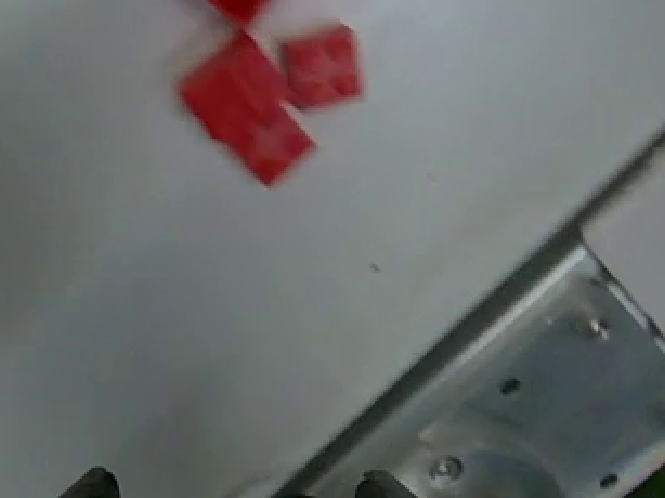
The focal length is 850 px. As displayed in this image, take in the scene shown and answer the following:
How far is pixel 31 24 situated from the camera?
0.618 ft

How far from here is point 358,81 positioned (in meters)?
0.212

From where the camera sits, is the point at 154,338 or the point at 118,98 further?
the point at 154,338

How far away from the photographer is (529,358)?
25.3 centimetres

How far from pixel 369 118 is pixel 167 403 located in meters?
0.096

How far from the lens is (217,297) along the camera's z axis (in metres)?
0.228

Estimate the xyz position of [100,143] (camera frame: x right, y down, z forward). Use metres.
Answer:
(-0.055, -0.025, 0.203)

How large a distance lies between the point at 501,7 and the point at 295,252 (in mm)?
78

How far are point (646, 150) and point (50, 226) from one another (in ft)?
0.532

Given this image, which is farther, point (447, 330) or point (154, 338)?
point (447, 330)

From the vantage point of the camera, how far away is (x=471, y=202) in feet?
0.783

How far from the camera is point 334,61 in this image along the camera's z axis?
20.9cm

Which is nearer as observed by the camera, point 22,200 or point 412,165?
point 22,200

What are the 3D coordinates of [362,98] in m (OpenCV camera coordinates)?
(0.007, -0.037, 0.218)

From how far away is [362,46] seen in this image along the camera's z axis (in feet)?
0.699

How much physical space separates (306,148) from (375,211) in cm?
3.1

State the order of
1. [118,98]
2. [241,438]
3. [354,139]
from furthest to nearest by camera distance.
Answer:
1. [241,438]
2. [354,139]
3. [118,98]

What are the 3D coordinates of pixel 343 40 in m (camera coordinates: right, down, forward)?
(0.002, -0.048, 0.207)

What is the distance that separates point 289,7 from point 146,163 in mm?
49

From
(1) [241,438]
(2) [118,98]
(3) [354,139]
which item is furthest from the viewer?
(1) [241,438]

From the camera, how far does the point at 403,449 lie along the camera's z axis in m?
0.257

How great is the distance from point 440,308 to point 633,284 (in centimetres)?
5.6

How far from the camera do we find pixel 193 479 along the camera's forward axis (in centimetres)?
25.0
